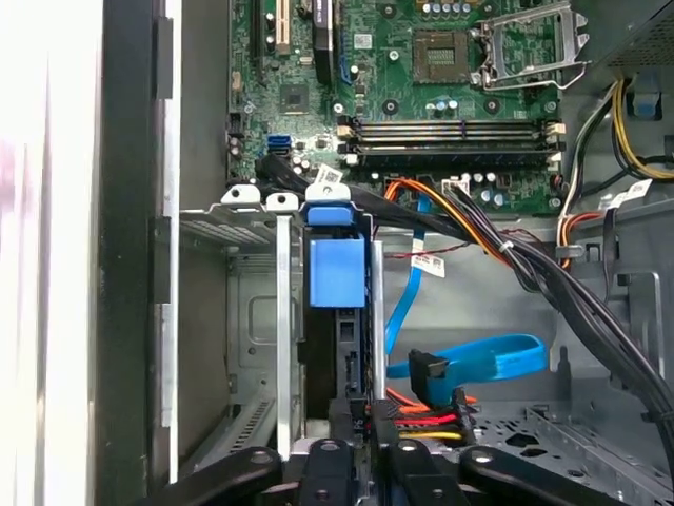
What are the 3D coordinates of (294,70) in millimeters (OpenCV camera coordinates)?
(-30, -140, 311)

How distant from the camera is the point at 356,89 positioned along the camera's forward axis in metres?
0.308

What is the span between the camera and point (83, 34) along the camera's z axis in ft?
1.104

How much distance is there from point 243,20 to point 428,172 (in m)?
0.180

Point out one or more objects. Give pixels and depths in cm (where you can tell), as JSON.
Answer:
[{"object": "disk", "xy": [337, 353], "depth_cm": 16.4}, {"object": "blue data cable", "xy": [474, 359]}]

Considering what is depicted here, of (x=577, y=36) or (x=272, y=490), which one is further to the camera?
(x=577, y=36)

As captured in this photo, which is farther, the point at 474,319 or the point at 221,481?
the point at 474,319

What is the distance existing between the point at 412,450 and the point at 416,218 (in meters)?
0.159

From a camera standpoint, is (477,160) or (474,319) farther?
(474,319)

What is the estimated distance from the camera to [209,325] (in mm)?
263

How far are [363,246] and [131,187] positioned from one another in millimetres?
88

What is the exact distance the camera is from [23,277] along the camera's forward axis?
324 millimetres

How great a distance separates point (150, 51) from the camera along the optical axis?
0.495 ft

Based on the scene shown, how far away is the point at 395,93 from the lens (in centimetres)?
30.9

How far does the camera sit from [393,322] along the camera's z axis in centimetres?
24.7

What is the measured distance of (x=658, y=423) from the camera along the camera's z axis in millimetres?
183

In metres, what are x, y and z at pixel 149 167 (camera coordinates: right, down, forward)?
(-0.066, -0.032, 0.149)
